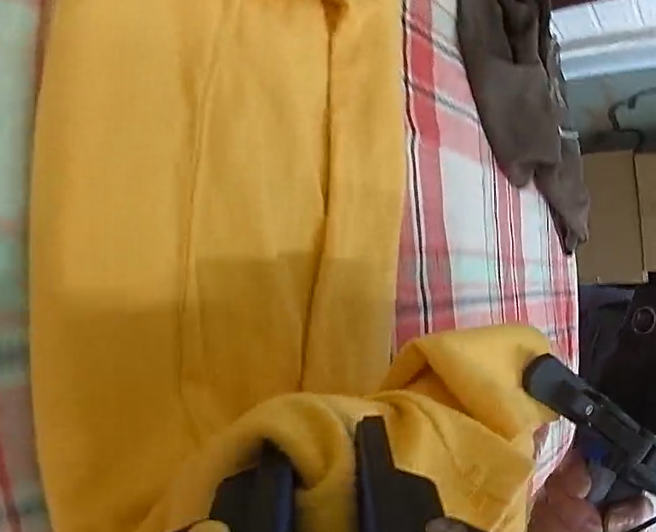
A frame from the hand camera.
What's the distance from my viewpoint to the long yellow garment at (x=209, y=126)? About 18.9 centimeters.
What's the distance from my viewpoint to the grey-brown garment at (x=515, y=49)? About 46.7 centimeters.
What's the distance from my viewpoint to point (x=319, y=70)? About 24.1 centimeters.
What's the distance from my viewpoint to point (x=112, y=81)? About 15.7 centimeters.
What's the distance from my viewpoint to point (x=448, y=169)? About 36.7 centimeters.
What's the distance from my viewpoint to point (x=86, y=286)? About 14.7 centimeters.
